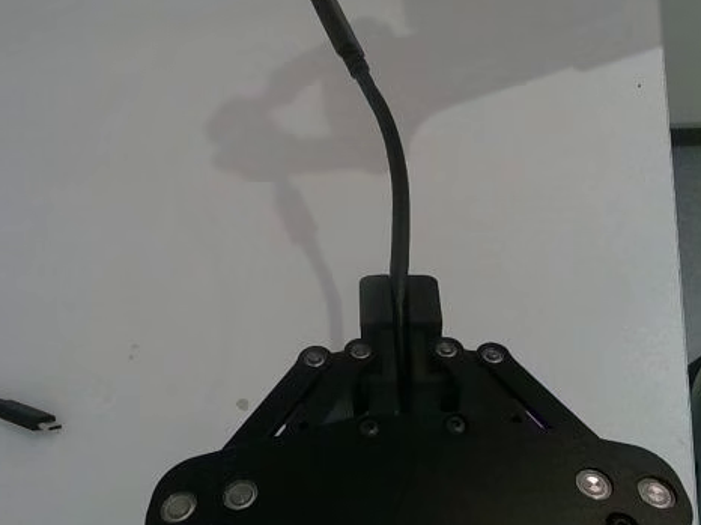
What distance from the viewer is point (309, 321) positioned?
25.6cm

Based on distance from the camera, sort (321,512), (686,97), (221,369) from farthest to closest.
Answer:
(686,97)
(221,369)
(321,512)

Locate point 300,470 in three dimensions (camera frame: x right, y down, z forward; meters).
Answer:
(-0.009, 0.039, 0.113)

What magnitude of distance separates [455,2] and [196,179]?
17.1 centimetres

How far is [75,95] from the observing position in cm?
33.9

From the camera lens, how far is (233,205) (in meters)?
0.28

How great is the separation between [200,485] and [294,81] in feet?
0.80

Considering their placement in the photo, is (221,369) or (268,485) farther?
(221,369)

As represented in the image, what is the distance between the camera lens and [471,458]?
11.3 centimetres

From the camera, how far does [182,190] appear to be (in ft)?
0.96

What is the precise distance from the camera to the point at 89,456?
9.59 inches

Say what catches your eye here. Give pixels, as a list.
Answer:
- plug [339, 24]
- data cable [393, 181]

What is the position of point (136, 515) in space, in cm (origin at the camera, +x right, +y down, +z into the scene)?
(-8.2, 9.7, 23.1)

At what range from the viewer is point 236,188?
0.947ft

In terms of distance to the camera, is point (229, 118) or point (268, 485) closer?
point (268, 485)

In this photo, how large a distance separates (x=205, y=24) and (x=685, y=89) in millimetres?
978

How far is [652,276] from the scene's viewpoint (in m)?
0.25
